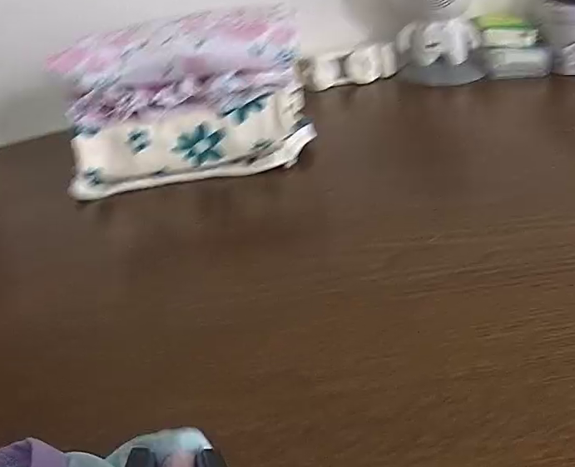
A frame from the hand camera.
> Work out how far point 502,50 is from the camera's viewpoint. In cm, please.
53.5 centimetres
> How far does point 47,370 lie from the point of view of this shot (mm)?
262 millimetres
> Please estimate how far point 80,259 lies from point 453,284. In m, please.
0.213 metres
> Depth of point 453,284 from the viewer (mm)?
276 millimetres
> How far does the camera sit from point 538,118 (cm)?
44.3 centimetres
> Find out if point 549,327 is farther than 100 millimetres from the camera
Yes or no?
yes
